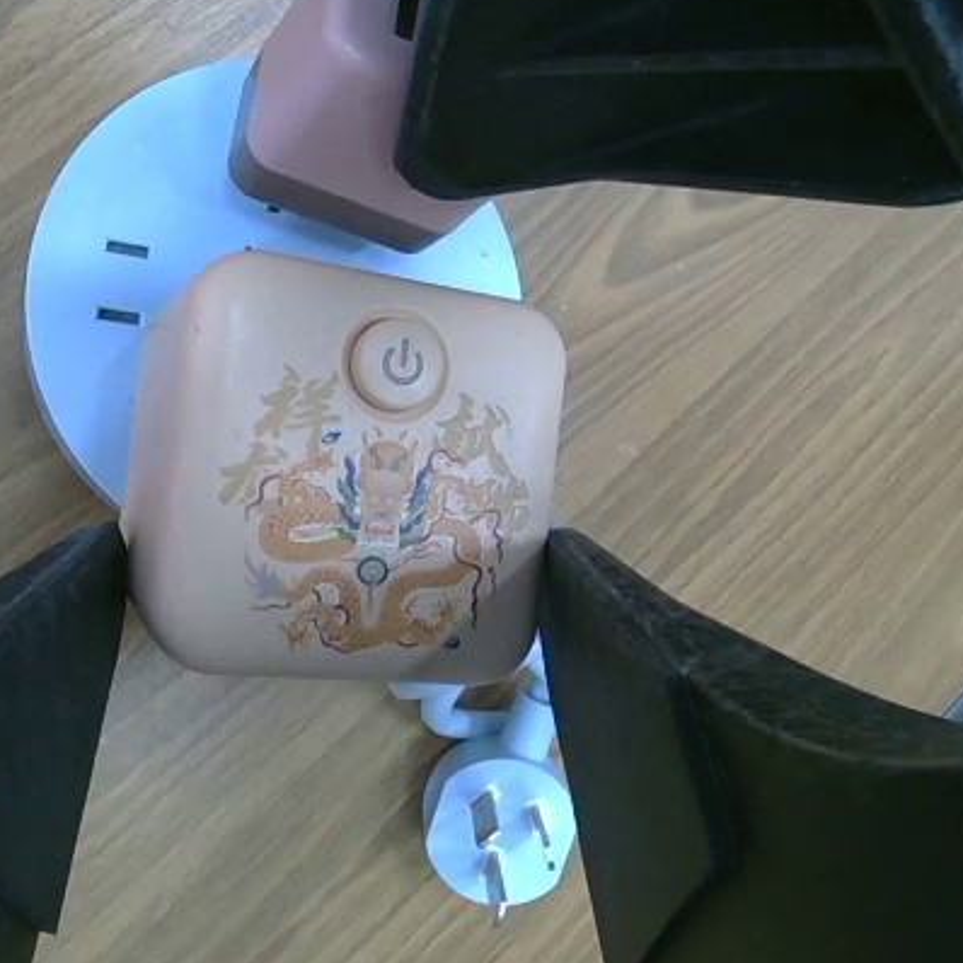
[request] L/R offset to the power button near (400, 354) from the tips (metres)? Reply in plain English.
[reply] The lateral offset of the power button near (400, 354) from the gripper fingertips is 0.010 metres right.
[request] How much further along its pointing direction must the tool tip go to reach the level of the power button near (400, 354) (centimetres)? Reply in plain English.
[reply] Projected onto the approach axis, the distance from the fingertips to the power button near (400, 354) comes to 0.8 centimetres.
